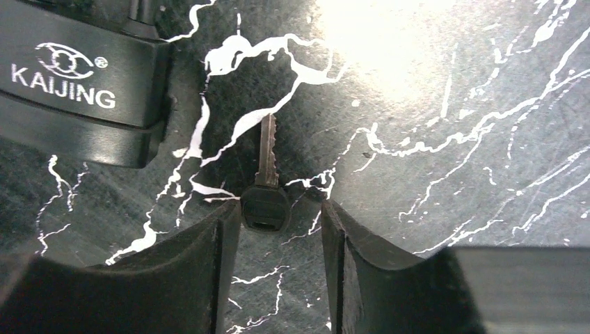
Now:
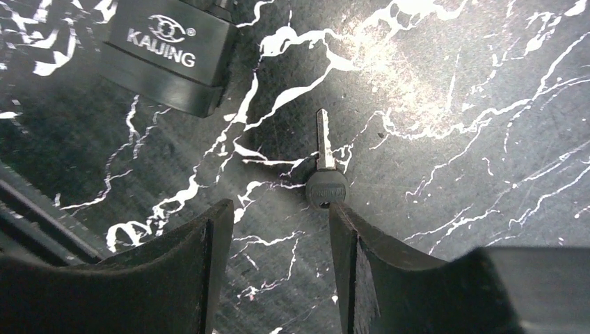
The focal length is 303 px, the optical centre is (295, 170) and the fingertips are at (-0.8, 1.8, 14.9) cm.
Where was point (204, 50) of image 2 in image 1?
[126, 84]
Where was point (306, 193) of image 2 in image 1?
[285, 224]
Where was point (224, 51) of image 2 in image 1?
[155, 79]
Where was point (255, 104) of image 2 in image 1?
[210, 134]
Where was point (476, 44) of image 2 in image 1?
[475, 39]
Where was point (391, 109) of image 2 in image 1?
[377, 124]
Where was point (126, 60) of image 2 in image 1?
[16, 107]
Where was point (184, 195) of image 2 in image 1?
[141, 244]
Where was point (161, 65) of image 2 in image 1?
[69, 111]
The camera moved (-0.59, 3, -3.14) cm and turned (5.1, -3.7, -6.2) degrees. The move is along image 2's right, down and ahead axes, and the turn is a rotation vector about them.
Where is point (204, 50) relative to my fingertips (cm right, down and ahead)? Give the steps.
In image 1: (126, 84)
Lens distortion: small
With the camera's turn undone = (126, 84) rotated by (-5.1, 3.7, 6.2) degrees = (162, 99)
Parallax in y = 99 − 50 = 49 px
Pixels from centre = 99 − 170 = -71 px
Depth = (focal length × move down − pixels from centre × move ahead) / parallax = (303 × 3 − (-71) × (-3.14)) / 49 = (909 − 222.94) / 49 = 686.06 / 49 = 14.0 cm
Right of the camera = (x − centre x) × depth / focal length = (204 − 295) × 14.0 / 303 = -4.2 cm
Down from the camera = (y − centre y) × depth / focal length = (50 − 170) × 14.0 / 303 = -5.5 cm
From the fingertips = (right, down, depth) − fingertips = (-4.2, -5.5, 14.0) − (-0.8, 1.8, 14.9) = (-3.4, -7.3, -0.9) cm
Between the fingers? no
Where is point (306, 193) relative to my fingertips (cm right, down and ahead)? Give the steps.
In image 1: (285, 224)
Lens distortion: small
With the camera's turn undone = (285, 224) rotated by (-5.1, 3.7, 6.2) degrees = (297, 252)
Parallax in y = 252 − 193 = 59 px
Pixels from centre = 252 − 170 = 82 px
Depth = (focal length × move down − pixels from centre × move ahead) / parallax = (303 × 3 − 82 × (-3.14)) / 59 = (909 − (-257.48)) / 59 = 1166.48 / 59 = 19.8 cm
Right of the camera = (x − centre x) × depth / focal length = (306 − 295) × 19.8 / 303 = 0.7 cm
Down from the camera = (y − centre y) × depth / focal length = (193 − 170) × 19.8 / 303 = 1.5 cm
From the fingertips = (right, down, depth) − fingertips = (0.7, 1.5, 19.8) − (-0.8, 1.8, 14.9) = (1.5, -0.3, 4.9) cm
Between the fingers? no
